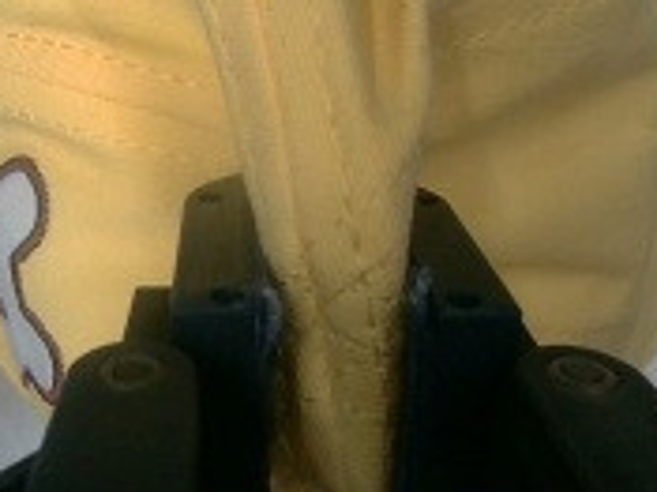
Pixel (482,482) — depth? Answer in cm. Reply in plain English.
That's 8.7cm.
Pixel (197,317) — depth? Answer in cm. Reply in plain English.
That's 7.7cm.
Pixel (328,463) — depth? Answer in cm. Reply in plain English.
That's 9.0cm.
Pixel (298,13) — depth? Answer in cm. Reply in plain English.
That's 7.9cm.
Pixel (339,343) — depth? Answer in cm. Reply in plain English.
That's 8.7cm.
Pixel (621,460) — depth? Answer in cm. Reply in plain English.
That's 6.6cm.
